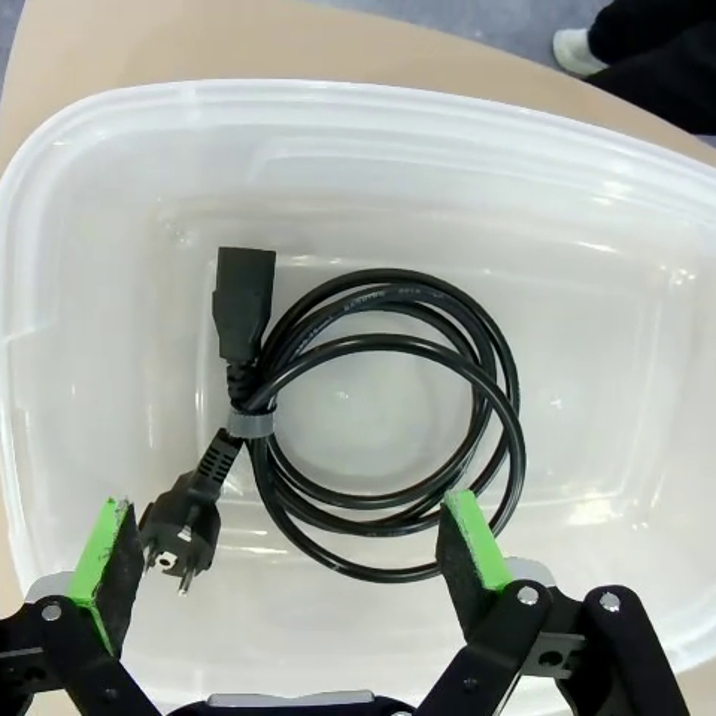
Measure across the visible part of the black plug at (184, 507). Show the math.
Actual span ≈ 2.8 cm
Edge pixels: (156, 500), (218, 516)
Apparent span = √((218 − 156)² + (516 − 500)²) = 64 px
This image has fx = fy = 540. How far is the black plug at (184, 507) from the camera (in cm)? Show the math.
Depth = focal length × actual span ÷ apparent span = 540 × 2.8 ÷ 64 = 23.6 cm
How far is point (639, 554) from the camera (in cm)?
25.1
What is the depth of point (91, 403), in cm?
19.7
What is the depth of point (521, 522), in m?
0.272
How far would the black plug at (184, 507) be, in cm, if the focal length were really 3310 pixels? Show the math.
Depth = focal length × actual span ÷ apparent span = 3310 × 2.8 ÷ 64 = 144.8 cm
